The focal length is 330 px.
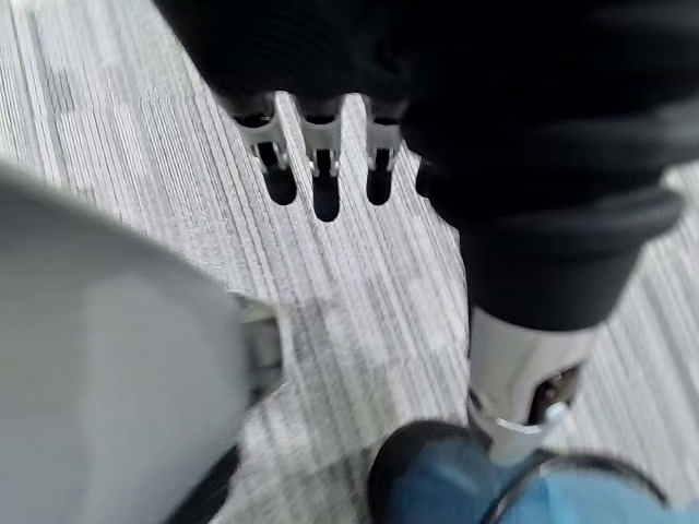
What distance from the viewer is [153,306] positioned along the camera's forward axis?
13.0 cm

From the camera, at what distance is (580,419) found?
19.21 inches

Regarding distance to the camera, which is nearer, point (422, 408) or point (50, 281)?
point (50, 281)

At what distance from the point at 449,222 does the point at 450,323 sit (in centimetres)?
43.3

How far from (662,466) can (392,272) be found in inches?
20.49

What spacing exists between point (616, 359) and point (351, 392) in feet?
1.44

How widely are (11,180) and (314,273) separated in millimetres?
338

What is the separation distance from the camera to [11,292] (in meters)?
0.10

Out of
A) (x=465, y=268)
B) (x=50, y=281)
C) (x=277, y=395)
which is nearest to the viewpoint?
(x=465, y=268)

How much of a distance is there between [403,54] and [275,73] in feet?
0.11

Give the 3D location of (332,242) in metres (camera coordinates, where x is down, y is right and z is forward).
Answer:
(-0.038, -0.037, 0.456)

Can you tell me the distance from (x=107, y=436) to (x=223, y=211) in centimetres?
35.6

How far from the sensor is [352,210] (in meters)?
0.47

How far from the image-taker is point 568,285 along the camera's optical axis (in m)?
0.05

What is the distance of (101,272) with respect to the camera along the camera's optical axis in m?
0.12

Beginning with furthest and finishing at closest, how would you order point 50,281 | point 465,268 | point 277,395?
point 277,395 → point 50,281 → point 465,268

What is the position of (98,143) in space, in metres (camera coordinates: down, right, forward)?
(-0.156, -0.321, 0.409)

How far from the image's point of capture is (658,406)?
1.738 feet

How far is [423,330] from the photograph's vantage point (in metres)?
0.46

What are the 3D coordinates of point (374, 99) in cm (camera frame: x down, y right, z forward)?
(-5.7, 0.5, 11.0)

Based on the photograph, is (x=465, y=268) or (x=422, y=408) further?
(x=422, y=408)

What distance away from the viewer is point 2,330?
0.10m

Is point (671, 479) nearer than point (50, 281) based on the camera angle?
No
